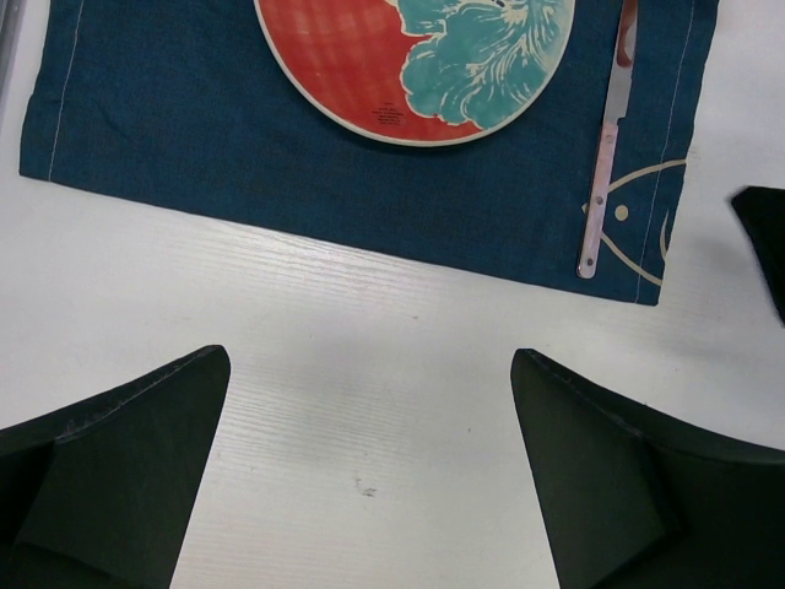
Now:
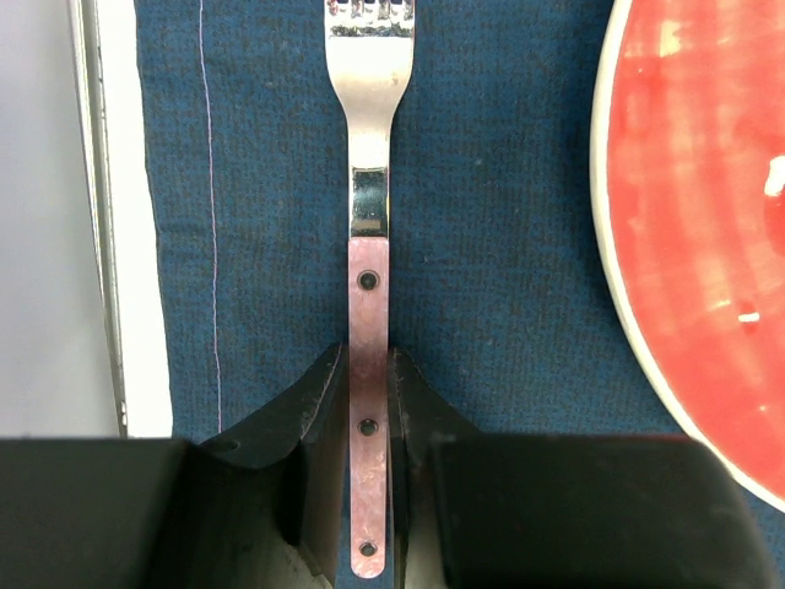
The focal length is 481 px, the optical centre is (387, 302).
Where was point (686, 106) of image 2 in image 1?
out of view
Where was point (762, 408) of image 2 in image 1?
[316, 72]
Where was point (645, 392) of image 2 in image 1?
[283, 82]
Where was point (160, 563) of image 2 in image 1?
on the gripper
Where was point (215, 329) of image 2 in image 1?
[77, 23]
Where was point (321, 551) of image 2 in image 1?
on the gripper
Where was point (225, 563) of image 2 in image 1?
on the gripper
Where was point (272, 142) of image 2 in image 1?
out of view
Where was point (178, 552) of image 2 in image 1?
on the gripper
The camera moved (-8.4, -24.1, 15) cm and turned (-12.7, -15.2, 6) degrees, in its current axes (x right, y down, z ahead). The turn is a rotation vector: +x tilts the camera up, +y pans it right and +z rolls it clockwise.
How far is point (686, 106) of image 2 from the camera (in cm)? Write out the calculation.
Match in image 1: out of view, so can't triangulate
Depth ≈ 10.8 cm
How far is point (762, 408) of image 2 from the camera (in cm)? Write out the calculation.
Match in image 1: (316, 72)
Lens distortion: small
Corrected for the turn = (316, 72) rotated by (12.7, 15.2, -6) degrees = (411, -70)
Shift in y = -70 − 408 = -478 px
Pixels from centre = -70 − 302 = -372 px
Depth = (focal length × move down − pixels from centre × move ahead) ÷ shift = (481 × (-24.1) − (-372) × 15) ÷ (-478) = (-11592.1 − (-5580)) ÷ (-478) = -6012.1 ÷ (-478) = 12.6 cm
